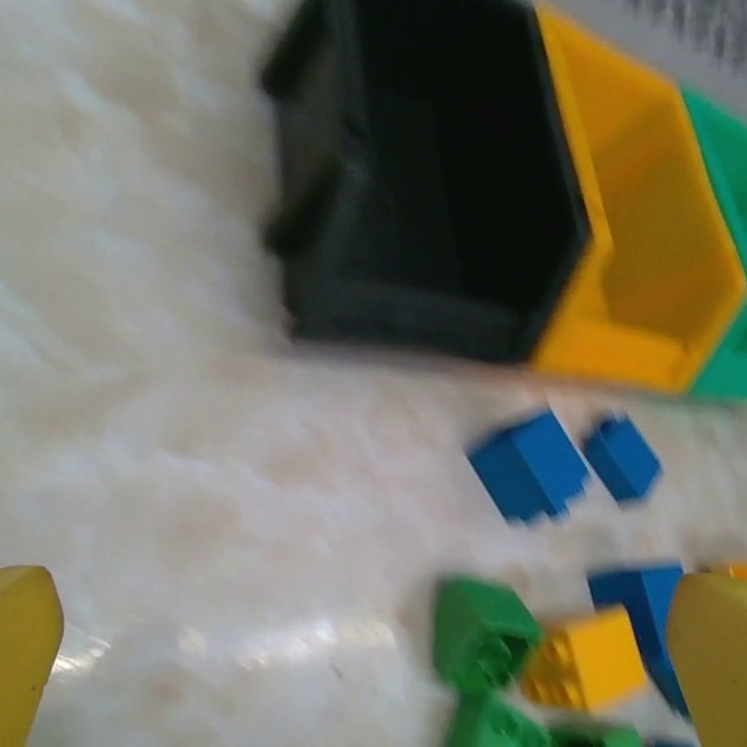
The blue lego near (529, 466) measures 4.4 centimetres across.
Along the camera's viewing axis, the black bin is 32.2 centimetres out.
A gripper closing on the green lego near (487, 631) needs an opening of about 4.1 centimetres.
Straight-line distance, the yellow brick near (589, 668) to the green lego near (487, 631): 4.6 centimetres.
